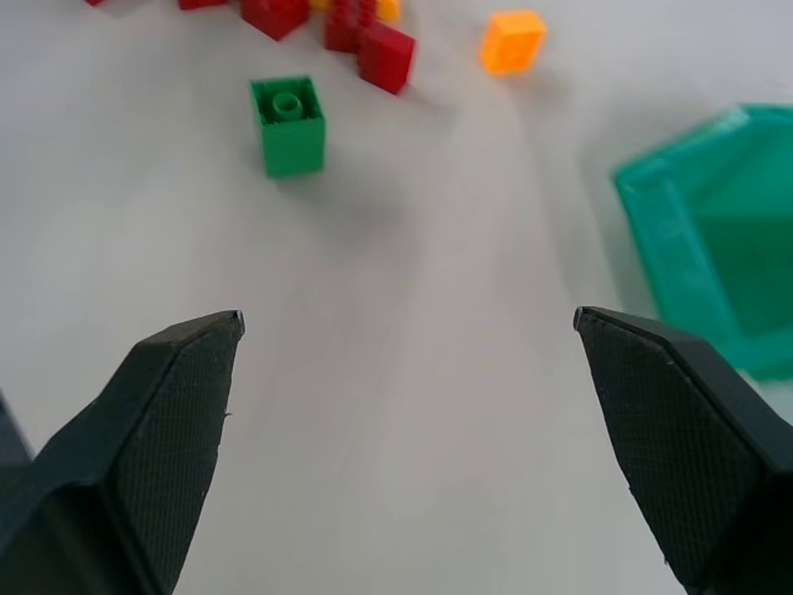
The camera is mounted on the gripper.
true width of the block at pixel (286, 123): 0.031 m
